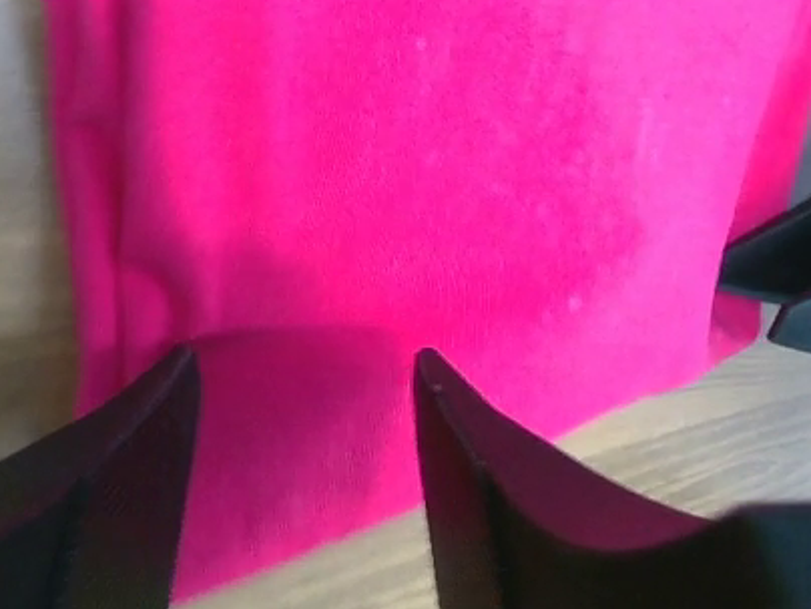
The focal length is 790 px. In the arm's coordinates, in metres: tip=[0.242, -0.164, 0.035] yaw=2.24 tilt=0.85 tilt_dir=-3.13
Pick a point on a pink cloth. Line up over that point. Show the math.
Pink cloth: at (438, 59)
Spot straight below the gripper: (265, 335)
Error right in the picture ~ 0.044 m
Error up in the picture ~ 0.054 m
Picture right, in the arm's axes = (cos(yaw), sin(yaw)) = (cos(2.24), sin(2.24)) = (-0.620, 0.784)
Picture up, in the arm's axes = (-sin(yaw), cos(yaw)) = (-0.784, -0.620)
Move = error right * picture right + error up * picture up = 0.044 * (-0.620, 0.784) + 0.054 * (-0.784, -0.620) = (-0.070, 0.001) m
New position = tip + move = (0.242, -0.164) + (-0.070, 0.001) = (0.172, -0.163) m
Length of the move = sqrt((-0.070)**2 + 0.001**2) = 0.070 m
Lined up to begin with (within 0.02 m)? 0.070 >= 0.02, so no
